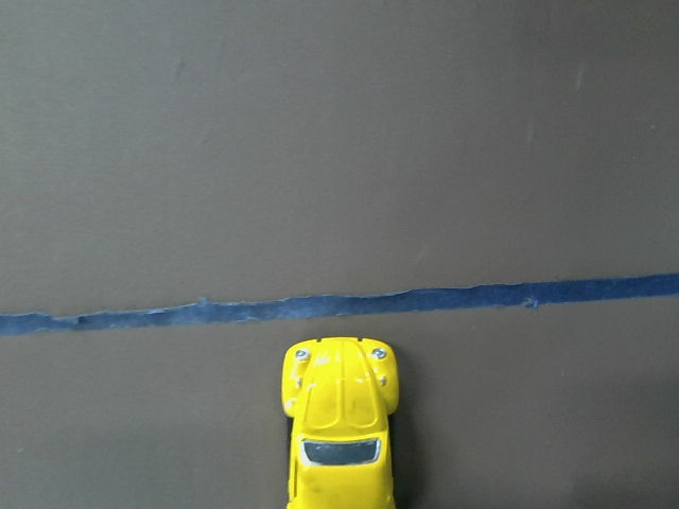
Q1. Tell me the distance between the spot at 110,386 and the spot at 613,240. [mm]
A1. 232 mm

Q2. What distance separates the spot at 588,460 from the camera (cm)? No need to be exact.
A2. 22 cm

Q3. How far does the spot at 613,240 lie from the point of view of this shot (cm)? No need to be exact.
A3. 22 cm

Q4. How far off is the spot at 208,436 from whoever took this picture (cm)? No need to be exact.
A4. 22 cm

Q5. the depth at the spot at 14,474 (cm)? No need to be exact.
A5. 22 cm

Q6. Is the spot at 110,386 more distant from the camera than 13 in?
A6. No

